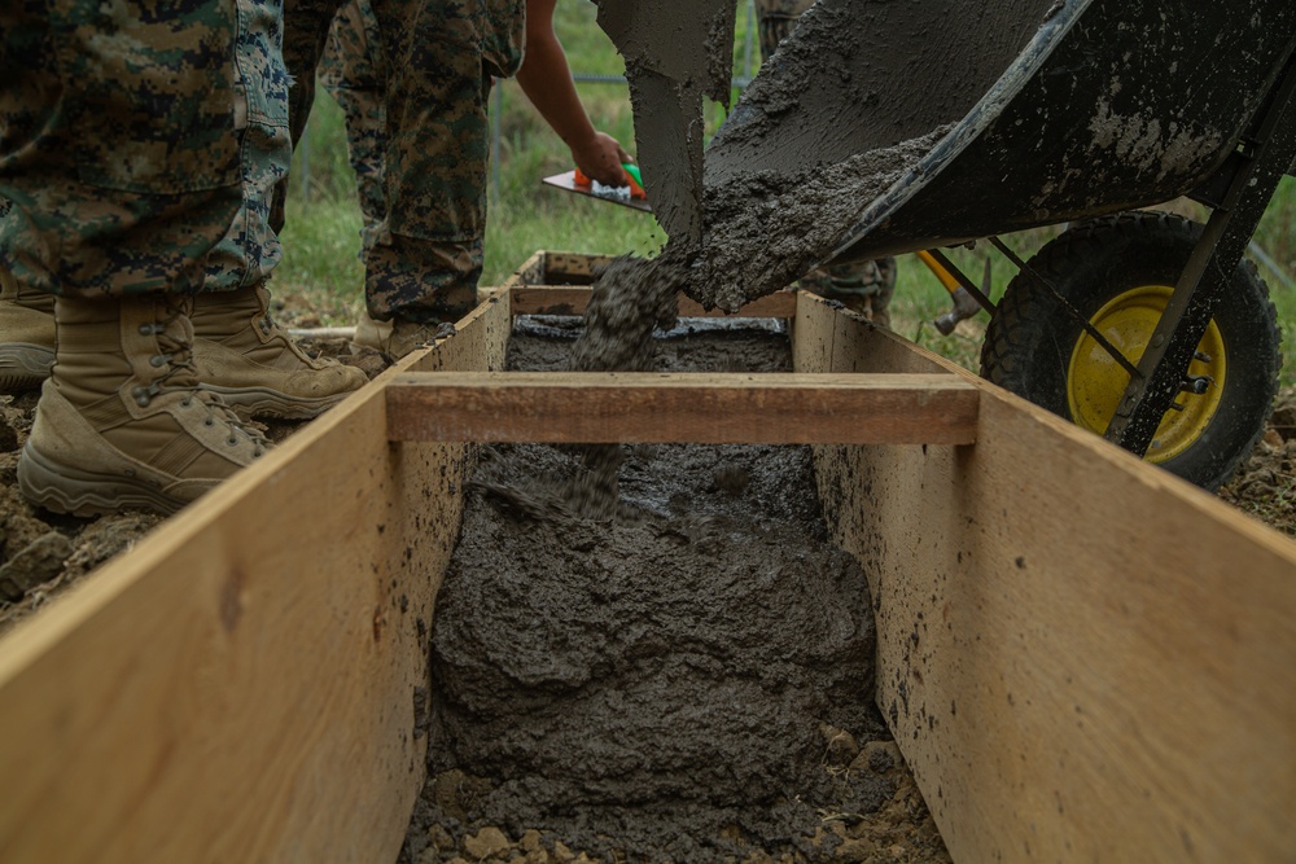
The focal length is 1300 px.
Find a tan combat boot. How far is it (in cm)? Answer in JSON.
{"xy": [127, 413], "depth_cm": 122.2}
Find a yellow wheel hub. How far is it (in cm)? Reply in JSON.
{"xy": [1113, 380], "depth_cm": 159.1}
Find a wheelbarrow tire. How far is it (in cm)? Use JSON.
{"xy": [1100, 297], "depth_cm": 154.1}
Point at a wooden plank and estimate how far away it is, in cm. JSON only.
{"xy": [678, 408], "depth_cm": 110.3}
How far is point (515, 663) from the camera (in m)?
1.23
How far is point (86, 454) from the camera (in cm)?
121.8
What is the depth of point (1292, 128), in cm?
136.8
